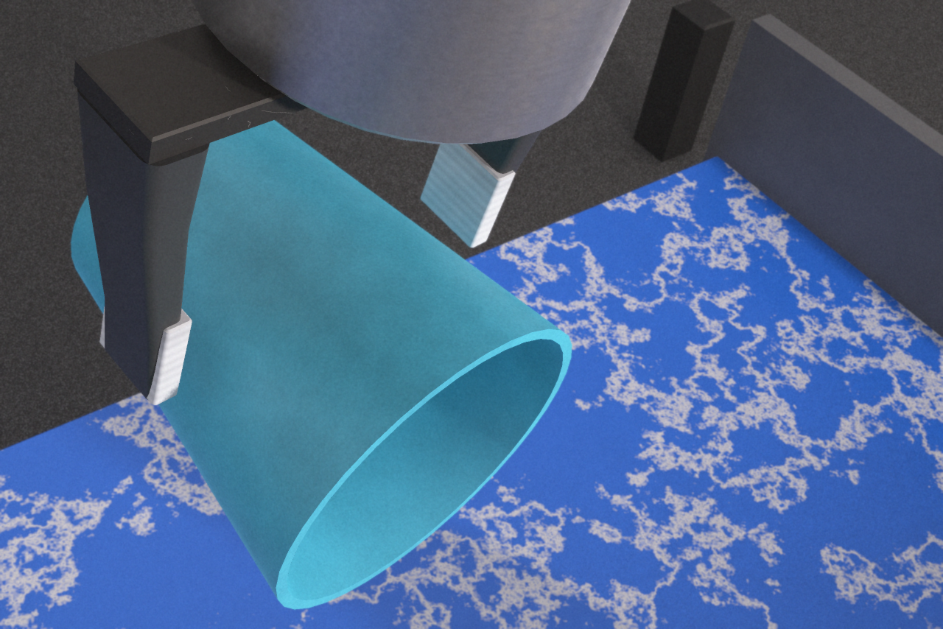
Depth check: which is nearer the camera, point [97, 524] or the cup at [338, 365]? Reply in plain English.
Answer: When point [97, 524] and the cup at [338, 365] are compared by distance to the camera, the closer is the cup at [338, 365].
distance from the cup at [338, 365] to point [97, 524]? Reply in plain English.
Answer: The distance from the cup at [338, 365] to point [97, 524] is 47.2 cm.
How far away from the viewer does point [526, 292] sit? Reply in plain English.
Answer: Point [526, 292] appears at a camera distance of 87.4 cm.
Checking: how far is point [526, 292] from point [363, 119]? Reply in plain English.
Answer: Between point [526, 292] and point [363, 119], the distance is 65.9 cm.
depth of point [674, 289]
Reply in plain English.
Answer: Relative to the camera, point [674, 289] sits at a depth of 89.9 cm.
